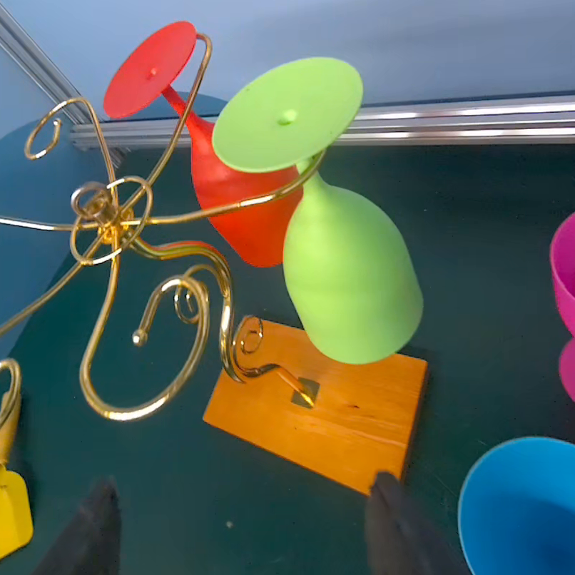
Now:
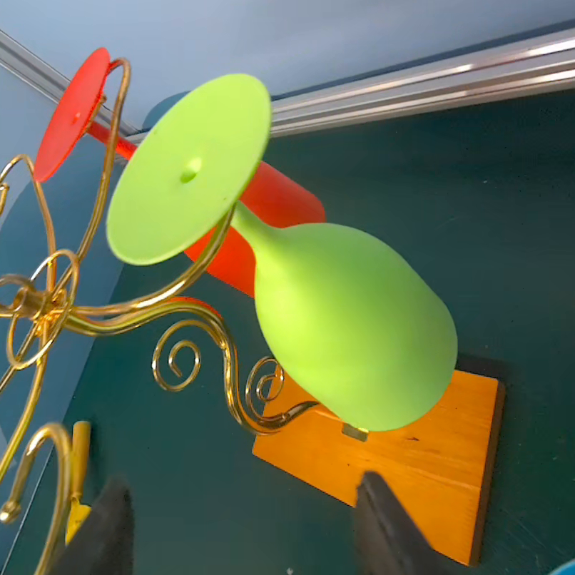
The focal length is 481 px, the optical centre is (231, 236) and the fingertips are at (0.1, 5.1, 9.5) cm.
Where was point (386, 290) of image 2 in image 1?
[388, 244]
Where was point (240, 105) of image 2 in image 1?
[333, 77]
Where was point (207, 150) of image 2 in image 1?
[302, 106]
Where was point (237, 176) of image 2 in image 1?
[334, 125]
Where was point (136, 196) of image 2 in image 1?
[239, 129]
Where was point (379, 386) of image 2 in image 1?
[372, 315]
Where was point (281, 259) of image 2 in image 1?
[323, 204]
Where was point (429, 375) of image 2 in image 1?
[402, 320]
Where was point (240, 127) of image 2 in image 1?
[335, 93]
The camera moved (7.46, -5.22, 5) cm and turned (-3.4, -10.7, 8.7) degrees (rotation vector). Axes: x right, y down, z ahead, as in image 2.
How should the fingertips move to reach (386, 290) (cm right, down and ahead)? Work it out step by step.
In image 1: (388, 244)
Lens distortion: small
Without the rotation = (388, 244) rotated by (3.4, 10.7, -8.7) degrees = (492, 182)
Shift in y = 182 - 290 = -108 px
Pixels from centre = 182 - 236 = -54 px
Depth = (focal length * move down - pixels from centre * move ahead) / shift = (481 * (-5.22) - (-54) * 5) / (-108) = (-2510.82 - (-270)) / (-108) = -2240.82 / (-108) = 20.7 cm
Right of the camera = (x - centre x) * depth / focal length = (386 - 231) * 20.7 / 481 = 6.7 cm
Down from the camera = (y - centre y) * depth / focal length = (290 - 236) * 20.7 / 481 = 2.3 cm
Offset = (right, down, depth) - fingertips = (6.7, 2.3, 20.7) - (0.1, 5.1, 9.5) = (6.6, -2.8, 11.2) cm
If I closed now, would that point be between the fingertips? no
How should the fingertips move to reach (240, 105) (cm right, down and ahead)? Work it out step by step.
In image 1: (333, 77)
Lens distortion: small
Without the rotation = (333, 77) rotated by (3.4, 10.7, -8.7) degrees = (405, 13)
Shift in x = 405 - 240 = 165 px
Pixels from centre = 405 - 231 = 174 px
Depth = (focal length * move right - pixels from centre * move ahead) / shift = (481 * 7.46 - 174 * 5) / 165 = (3588.26 - 870) / 165 = 2718.26 / 165 = 16.5 cm
Right of the camera ~ 0.3 cm
Down from the camera ~ -4.2 cm
Offset = (right, down, depth) - fingertips = (0.3, -4.2, 16.5) - (0.1, 5.1, 9.5) = (0.2, -9.3, 7.0) cm
If I closed now, would that point be between the fingertips? no
